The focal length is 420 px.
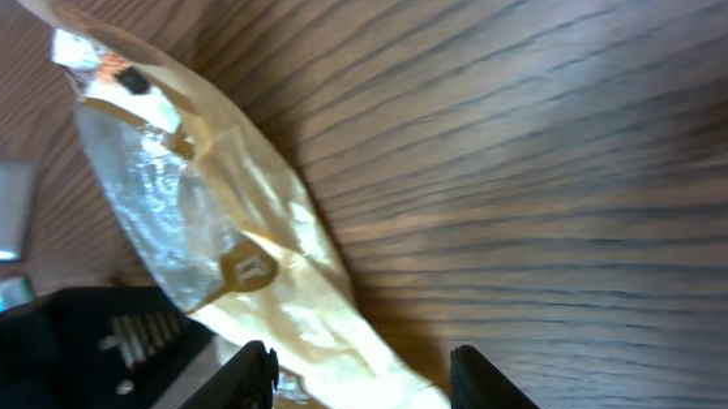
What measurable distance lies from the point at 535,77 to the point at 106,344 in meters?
0.195

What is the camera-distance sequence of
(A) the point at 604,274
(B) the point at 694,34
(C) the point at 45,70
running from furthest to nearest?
(C) the point at 45,70 > (A) the point at 604,274 > (B) the point at 694,34

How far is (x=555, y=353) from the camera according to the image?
0.146 metres

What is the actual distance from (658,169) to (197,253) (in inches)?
6.27

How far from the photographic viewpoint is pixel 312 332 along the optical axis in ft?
0.564

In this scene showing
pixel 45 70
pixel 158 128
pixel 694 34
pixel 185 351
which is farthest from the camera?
pixel 45 70

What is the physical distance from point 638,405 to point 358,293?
0.359 ft

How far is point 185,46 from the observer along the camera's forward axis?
7.82 inches

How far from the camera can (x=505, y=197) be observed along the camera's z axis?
139mm

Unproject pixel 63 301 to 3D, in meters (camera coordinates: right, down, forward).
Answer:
(-0.122, 0.040, 0.173)

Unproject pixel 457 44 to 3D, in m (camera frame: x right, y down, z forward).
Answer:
(0.030, -0.051, 0.134)

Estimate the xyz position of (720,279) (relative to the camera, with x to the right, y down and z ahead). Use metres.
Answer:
(0.099, 0.021, 0.114)

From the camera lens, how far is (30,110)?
0.978 feet

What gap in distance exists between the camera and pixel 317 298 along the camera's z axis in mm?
168

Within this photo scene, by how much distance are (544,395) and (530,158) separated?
3.49 inches

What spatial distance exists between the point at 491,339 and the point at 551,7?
11.4cm

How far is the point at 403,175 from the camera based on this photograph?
15.7 cm

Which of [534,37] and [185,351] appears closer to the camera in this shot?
[534,37]

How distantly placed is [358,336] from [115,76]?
130mm

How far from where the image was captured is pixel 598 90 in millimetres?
117

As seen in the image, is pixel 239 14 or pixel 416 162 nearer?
pixel 416 162

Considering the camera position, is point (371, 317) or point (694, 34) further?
point (371, 317)

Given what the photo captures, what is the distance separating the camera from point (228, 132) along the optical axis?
0.517 feet
